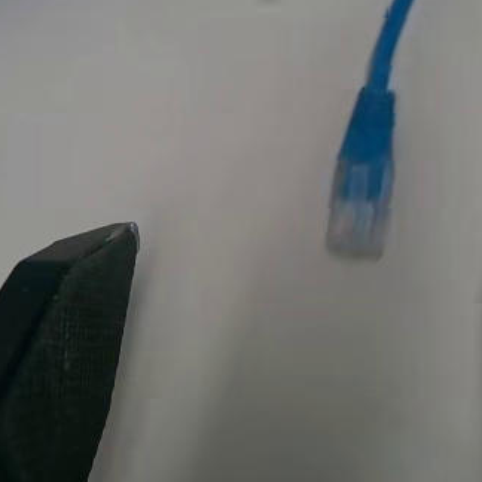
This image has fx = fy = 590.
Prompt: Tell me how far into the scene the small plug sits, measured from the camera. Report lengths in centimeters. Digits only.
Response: 12.7

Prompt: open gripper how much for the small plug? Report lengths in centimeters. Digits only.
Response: 1.2

